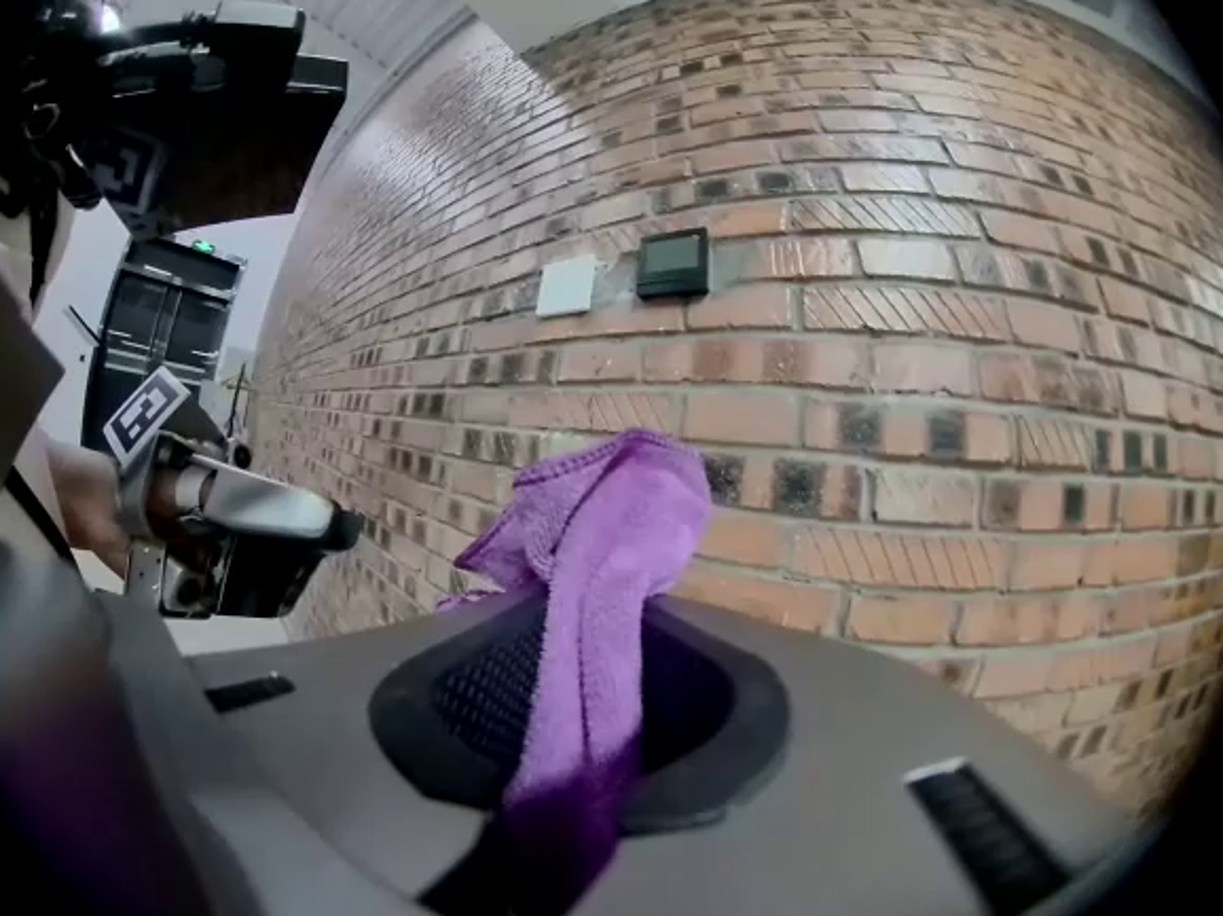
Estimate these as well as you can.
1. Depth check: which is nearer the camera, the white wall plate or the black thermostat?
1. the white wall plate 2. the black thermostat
2.
